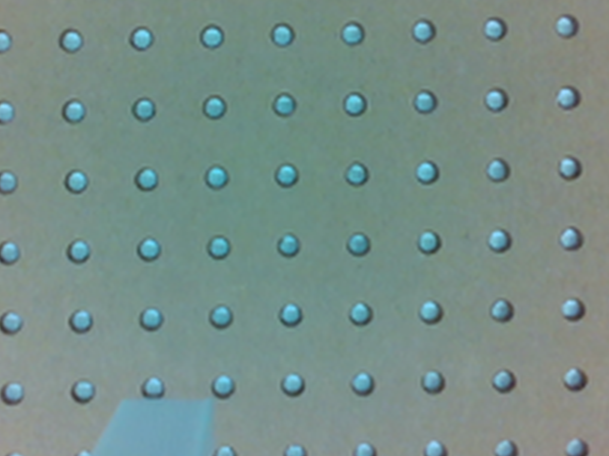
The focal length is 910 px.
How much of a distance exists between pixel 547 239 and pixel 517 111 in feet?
0.156

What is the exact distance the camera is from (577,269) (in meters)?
0.338

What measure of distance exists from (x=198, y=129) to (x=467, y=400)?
0.138 meters

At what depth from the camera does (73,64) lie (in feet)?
1.062

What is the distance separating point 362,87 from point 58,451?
17.2 cm

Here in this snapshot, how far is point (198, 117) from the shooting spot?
1.074 ft

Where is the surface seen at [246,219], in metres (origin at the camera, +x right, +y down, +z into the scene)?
(-0.021, -0.003, 0.331)

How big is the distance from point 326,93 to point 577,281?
4.44 inches

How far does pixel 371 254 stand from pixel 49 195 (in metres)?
0.119

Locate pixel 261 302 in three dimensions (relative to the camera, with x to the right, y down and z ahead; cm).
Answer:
(-1.6, 2.7, 33.3)

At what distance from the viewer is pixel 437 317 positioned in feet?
1.106

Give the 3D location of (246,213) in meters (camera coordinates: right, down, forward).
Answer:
(-0.021, -0.005, 0.331)

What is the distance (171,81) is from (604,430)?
7.89 inches

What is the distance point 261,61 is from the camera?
327 mm

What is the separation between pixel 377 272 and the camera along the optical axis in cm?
33.4

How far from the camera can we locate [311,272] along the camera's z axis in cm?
33.3

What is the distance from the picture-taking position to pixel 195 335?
13.10 inches

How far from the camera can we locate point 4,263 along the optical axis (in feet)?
1.074
